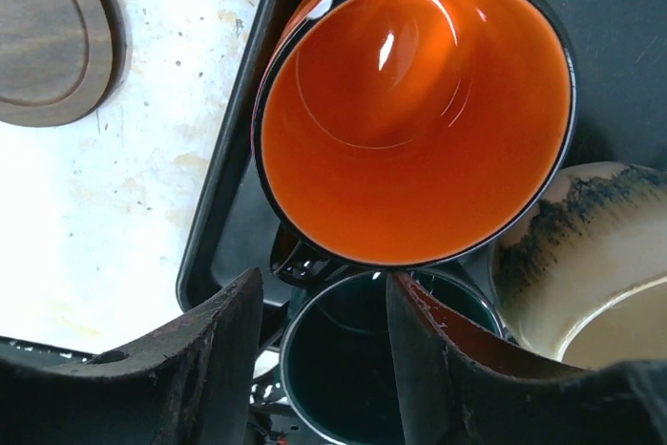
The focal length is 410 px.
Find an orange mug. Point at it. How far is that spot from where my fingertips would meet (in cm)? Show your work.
Where the fingertips would meet: pixel (324, 275), depth ~ 14.9 cm
Orange mug: pixel (411, 127), depth ~ 18.5 cm
Forward = object depth - fingertip depth = 18.5 - 14.9 = 3.6 cm
Right of the fingertips ~ 3.8 cm
Down from the fingertips ~ -6.1 cm
Straight-line distance = sqrt(forward**2 + right**2 + down**2) = sqrt(3.6**2 + 3.8**2 + (-6.1)**2) = 8.0 cm
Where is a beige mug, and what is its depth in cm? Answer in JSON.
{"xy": [616, 258], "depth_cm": 14.6}
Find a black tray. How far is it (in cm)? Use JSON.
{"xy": [654, 34], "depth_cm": 18.0}
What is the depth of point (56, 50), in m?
0.169
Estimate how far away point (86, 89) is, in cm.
17.8
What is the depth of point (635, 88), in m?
0.194
